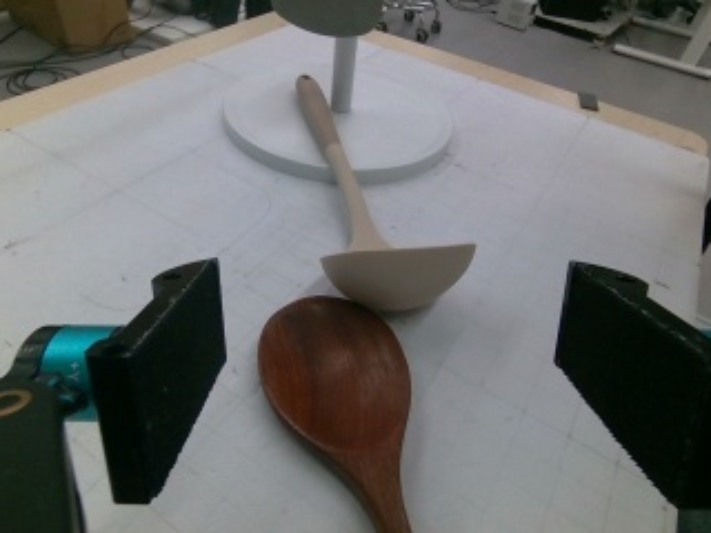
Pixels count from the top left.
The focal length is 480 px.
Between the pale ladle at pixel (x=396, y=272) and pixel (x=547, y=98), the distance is seventeen inches.
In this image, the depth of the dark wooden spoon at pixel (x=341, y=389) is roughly nine inches.
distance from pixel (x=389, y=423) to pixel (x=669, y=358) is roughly six inches
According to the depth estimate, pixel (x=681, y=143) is twenty-one inches from the camera.
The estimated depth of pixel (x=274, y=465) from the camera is eight inches.
